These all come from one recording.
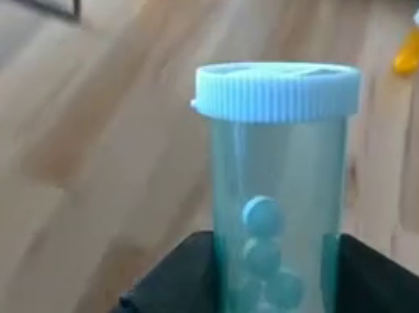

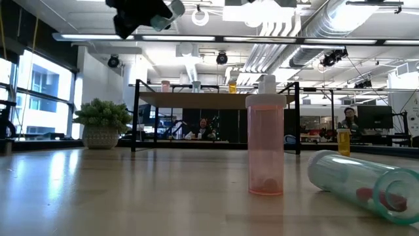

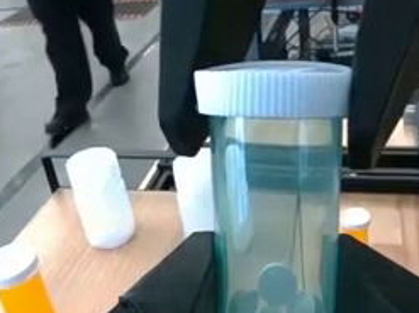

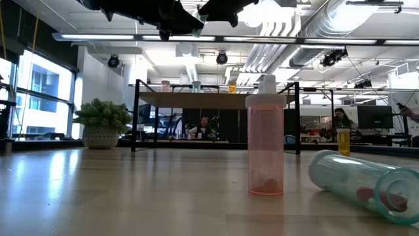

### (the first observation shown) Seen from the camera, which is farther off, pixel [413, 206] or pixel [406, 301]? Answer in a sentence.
Measured from the camera, the farther of pixel [413, 206] and pixel [406, 301] is pixel [413, 206].

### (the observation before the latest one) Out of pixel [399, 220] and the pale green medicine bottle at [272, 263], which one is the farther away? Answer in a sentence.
Of the pair pixel [399, 220] and the pale green medicine bottle at [272, 263], the one farther out is pixel [399, 220].

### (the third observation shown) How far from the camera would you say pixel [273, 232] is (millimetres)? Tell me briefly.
The camera is separated from pixel [273, 232] by 90 millimetres.

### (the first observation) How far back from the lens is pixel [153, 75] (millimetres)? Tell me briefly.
The z-distance from the camera to pixel [153, 75] is 446 millimetres.

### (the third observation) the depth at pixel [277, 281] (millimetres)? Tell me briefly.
The camera sees pixel [277, 281] at a depth of 91 millimetres.

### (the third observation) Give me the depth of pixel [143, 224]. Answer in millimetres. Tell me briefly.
Measured from the camera, pixel [143, 224] is 381 millimetres away.

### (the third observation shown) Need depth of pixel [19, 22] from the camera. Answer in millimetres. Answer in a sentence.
From where the picture was taken, pixel [19, 22] is about 4802 millimetres away.

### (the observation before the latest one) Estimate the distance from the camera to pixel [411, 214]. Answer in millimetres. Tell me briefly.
Along the camera's viewing axis, pixel [411, 214] is 576 millimetres out.

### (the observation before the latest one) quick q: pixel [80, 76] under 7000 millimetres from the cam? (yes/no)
yes

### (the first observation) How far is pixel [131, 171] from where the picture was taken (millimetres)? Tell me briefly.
The distance from the camera to pixel [131, 171] is 385 millimetres.

